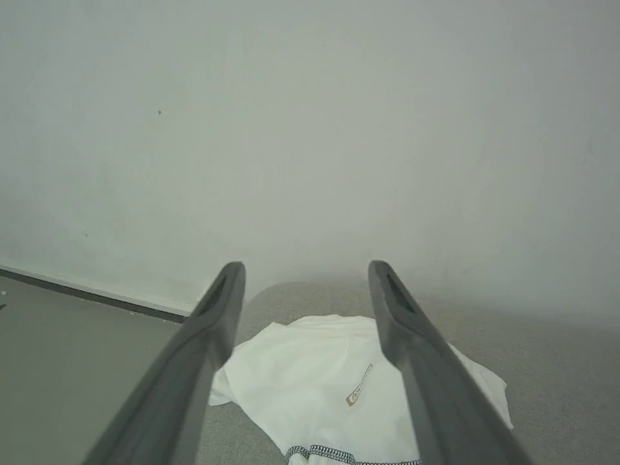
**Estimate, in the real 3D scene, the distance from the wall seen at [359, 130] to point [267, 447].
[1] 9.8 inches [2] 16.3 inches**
2

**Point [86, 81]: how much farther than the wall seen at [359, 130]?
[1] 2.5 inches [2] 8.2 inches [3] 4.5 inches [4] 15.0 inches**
3

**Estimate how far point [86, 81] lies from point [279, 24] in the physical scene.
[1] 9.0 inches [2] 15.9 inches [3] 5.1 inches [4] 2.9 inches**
2

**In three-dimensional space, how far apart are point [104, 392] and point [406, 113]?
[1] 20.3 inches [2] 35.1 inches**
2

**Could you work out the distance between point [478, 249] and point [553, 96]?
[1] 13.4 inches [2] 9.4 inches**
2

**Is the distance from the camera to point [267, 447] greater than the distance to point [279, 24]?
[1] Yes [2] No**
2

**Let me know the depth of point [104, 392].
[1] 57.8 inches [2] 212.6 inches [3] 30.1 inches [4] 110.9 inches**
3

